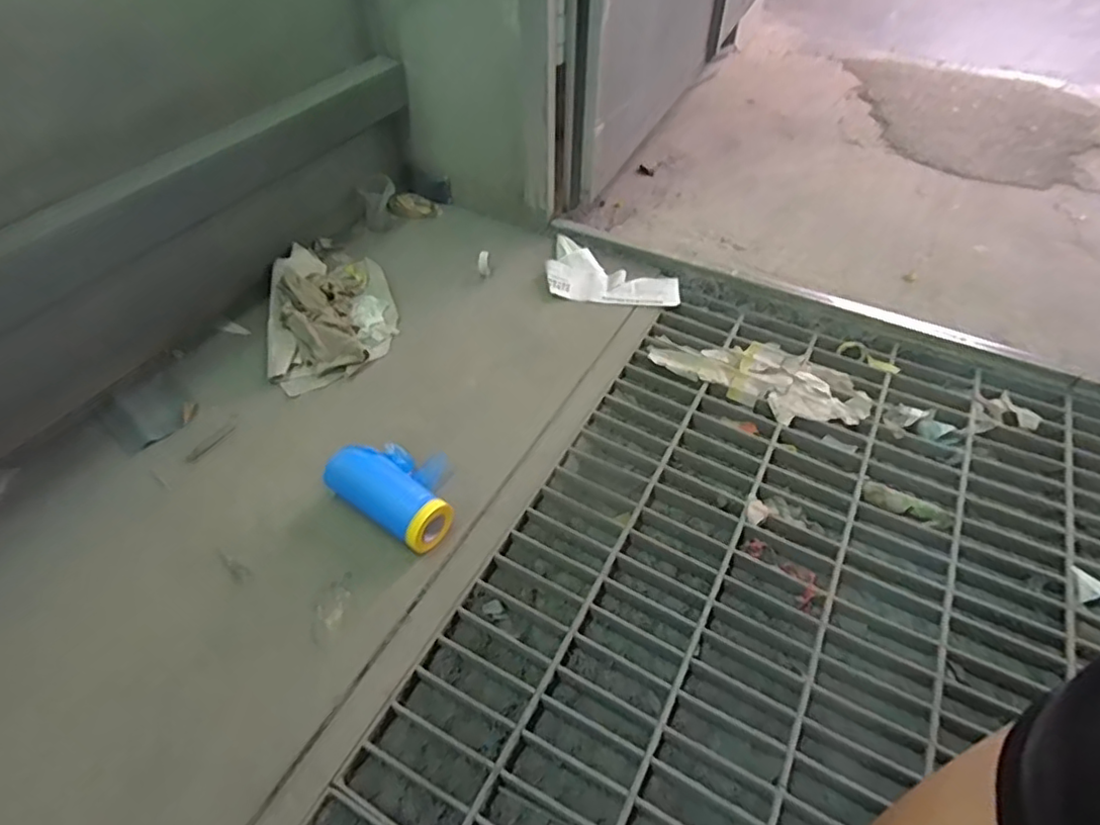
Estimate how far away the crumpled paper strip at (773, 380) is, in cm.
100.5
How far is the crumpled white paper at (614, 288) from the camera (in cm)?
114.1
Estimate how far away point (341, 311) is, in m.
1.001
